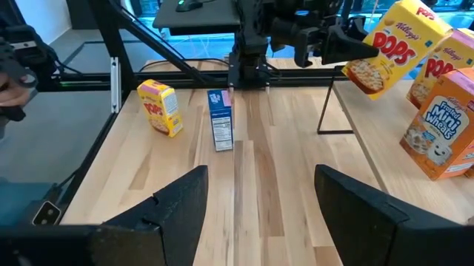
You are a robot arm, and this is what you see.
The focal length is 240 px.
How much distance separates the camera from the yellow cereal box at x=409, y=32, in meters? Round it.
0.32 meters.
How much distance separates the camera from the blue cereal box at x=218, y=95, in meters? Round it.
0.50 meters.
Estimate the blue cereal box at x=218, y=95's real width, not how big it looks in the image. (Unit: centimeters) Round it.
4 centimeters.
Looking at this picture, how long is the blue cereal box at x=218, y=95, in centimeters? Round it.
13 centimeters.
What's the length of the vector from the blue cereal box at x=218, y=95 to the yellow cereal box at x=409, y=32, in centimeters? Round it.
33 centimeters.
